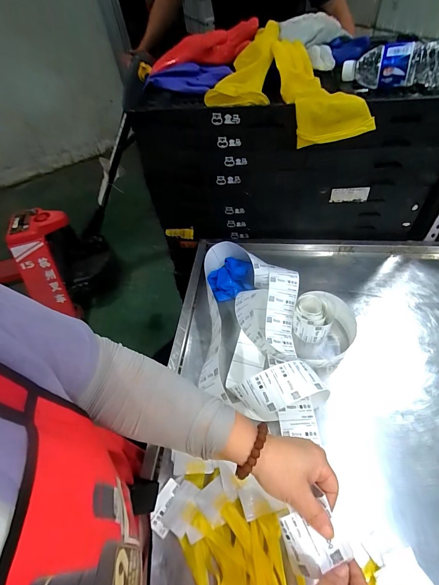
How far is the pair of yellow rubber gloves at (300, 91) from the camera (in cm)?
55.7
